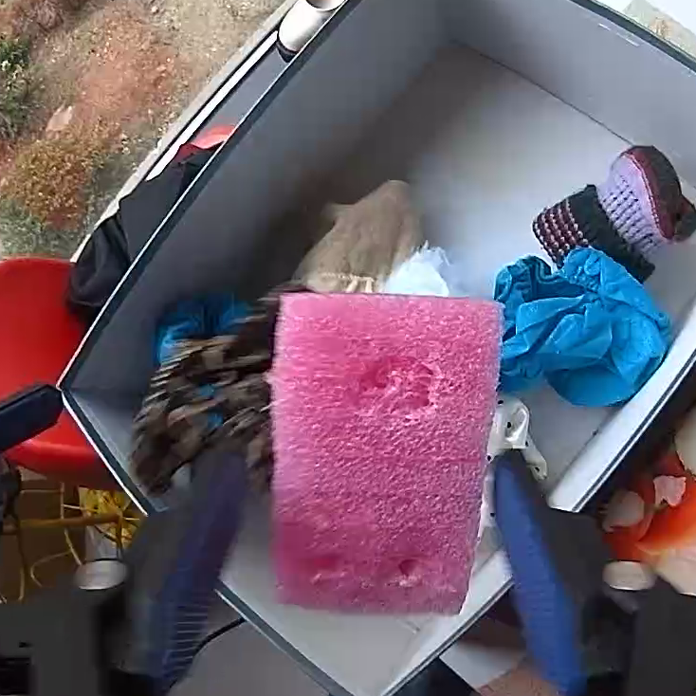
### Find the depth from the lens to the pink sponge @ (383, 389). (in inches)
4.1 inches

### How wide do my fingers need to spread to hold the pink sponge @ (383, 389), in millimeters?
40 millimeters

